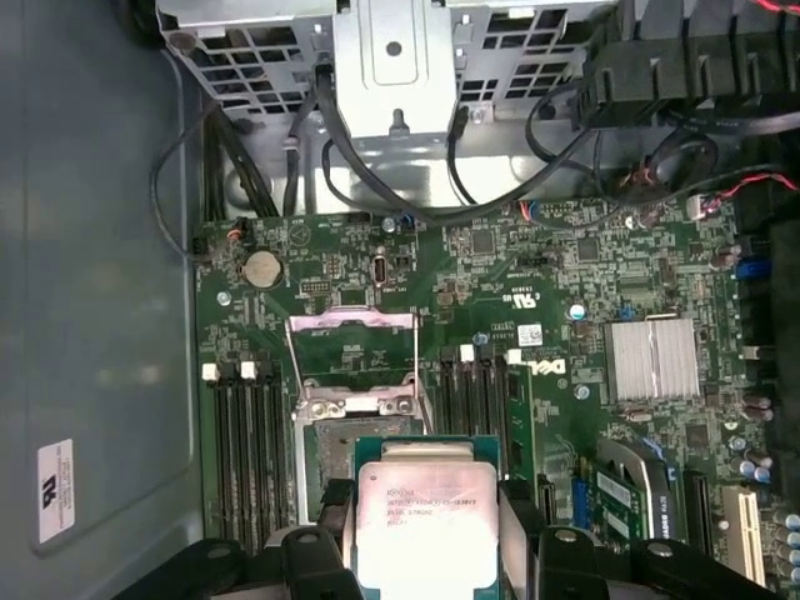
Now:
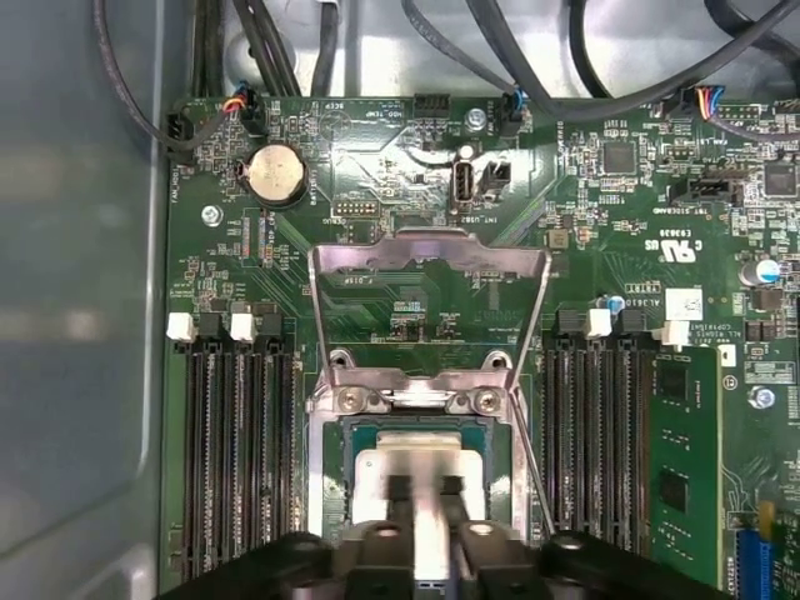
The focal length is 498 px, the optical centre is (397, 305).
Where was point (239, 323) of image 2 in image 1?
[246, 367]
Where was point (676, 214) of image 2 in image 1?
[522, 277]
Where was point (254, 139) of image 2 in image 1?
[247, 247]
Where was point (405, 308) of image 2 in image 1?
[351, 349]
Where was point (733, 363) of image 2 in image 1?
[563, 370]
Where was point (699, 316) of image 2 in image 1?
[540, 342]
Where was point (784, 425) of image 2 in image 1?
[598, 409]
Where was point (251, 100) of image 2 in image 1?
[244, 228]
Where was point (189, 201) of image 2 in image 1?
[208, 290]
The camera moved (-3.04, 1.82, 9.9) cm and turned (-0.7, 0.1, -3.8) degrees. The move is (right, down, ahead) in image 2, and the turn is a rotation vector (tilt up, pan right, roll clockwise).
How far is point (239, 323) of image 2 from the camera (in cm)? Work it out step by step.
Match in image 1: (246, 367)
Lens distortion: small
With the camera's turn undone = (246, 367) rotated by (0.7, -0.1, 3.8) degrees = (242, 351)
Disparity in y = 351 - 323 = 28 px
Pixels from centre = 351 - 305 = 46 px
Depth = (focal length * move down - pixels from centre * move ahead) / disparity = (498 * 1.82 - 46 * 9.9) / 28 = (906.36 - 455.4) / 28 = 450.96 / 28 = 16.1 cm
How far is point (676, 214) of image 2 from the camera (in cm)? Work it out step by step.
Match in image 1: (522, 277)
Lens distortion: small
With the camera's turn undone = (522, 277) rotated by (0.7, -0.1, 3.8) degrees = (523, 279)
Disparity in x = 523 - 676 = -153 px
Pixels from centre = 523 - 397 = 126 px
Depth = (focal length * move right - pixels from centre * move ahead) / disparity = (498 * (-3.04) - 126 * 9.9) / (-153) = (-1513.92 - 1247.4) / (-153) = -2761.32 / (-153) = 18.0 cm
